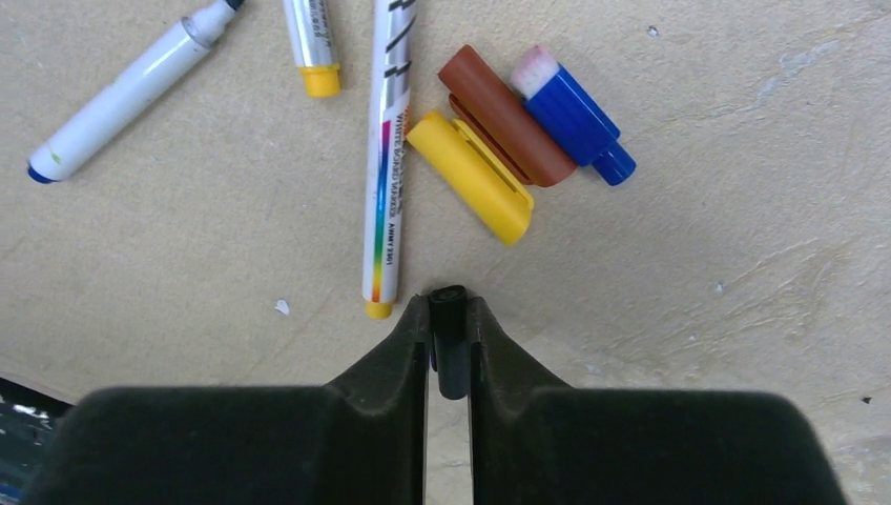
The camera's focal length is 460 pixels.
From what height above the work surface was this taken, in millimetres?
It's 127 mm up.
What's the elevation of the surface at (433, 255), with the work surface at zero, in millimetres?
It's 0 mm up.
